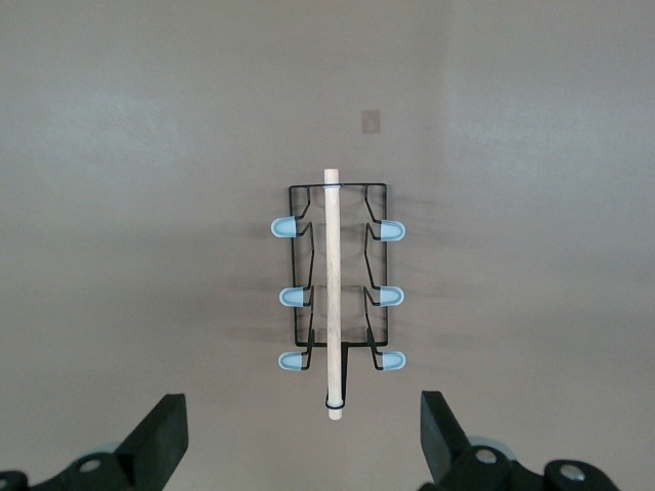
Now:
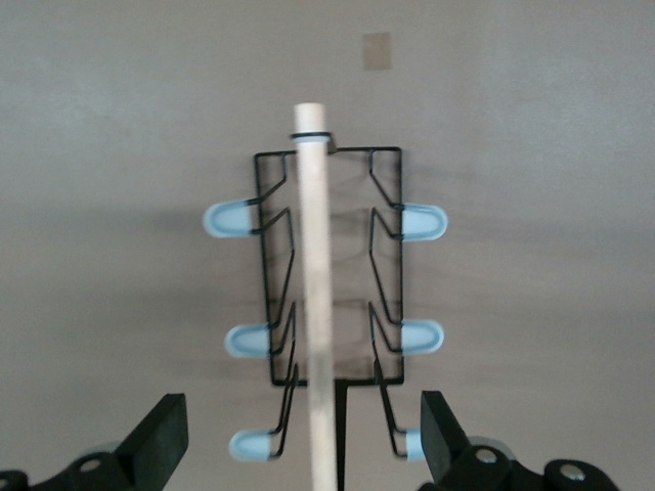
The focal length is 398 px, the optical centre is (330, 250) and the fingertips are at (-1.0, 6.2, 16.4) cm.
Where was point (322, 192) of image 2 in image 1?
[338, 223]
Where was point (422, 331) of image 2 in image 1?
[392, 293]
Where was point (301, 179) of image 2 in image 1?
[326, 214]
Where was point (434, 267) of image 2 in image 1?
[409, 264]
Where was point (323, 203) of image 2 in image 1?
[339, 229]
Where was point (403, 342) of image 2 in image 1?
[381, 299]
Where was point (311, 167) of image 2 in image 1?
[332, 206]
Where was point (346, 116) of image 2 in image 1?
[350, 162]
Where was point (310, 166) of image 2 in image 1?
[331, 205]
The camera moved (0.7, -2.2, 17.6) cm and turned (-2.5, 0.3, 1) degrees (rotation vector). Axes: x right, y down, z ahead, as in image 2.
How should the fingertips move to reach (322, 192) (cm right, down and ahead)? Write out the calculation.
Match in image 1: (338, 223)
Lens distortion: small, but the shift is too small to rely on once the turn is undone
Depth by eye ≈ 19.5 cm
Right of the camera = (x - centre x) · depth / focal length = (322 - 330) · 19.5 / 398 = -0.4 cm
Down from the camera = (y - centre y) · depth / focal length = (192 - 250) · 19.5 / 398 = -2.8 cm
Offset = (right, down, depth) - fingertips = (-0.4, -2.8, 19.5) - (-1.0, 6.2, 16.4) = (0.6, -9.0, 3.1) cm
Between the fingers? no
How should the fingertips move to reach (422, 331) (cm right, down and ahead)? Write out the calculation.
Match in image 1: (392, 293)
Lens distortion: small
With the camera's turn undone = (392, 293) rotated by (2.5, -0.3, -1) degrees = (390, 274)
Disparity in y = 274 - 331 = -57 px
Pixels from centre = 274 - 250 = 24 px
Depth = (focal length · move down - pixels from centre · move ahead) / disparity = (398 · (-2.2) - 24 · 17.6) / (-57) = (-875.6 - 422.4) / (-57) = -1298 / (-57) = 22.8 cm
Right of the camera = (x - centre x) · depth / focal length = (422 - 330) · 22.8 / 398 = 5.3 cm
Down from the camera = (y - centre y) · depth / focal length = (331 - 250) · 22.8 / 398 = 4.6 cm
Offset = (right, down, depth) - fingertips = (5.3, 4.6, 22.8) - (-1.0, 6.2, 16.4) = (6.3, -1.6, 6.4) cm
Between the fingers? no
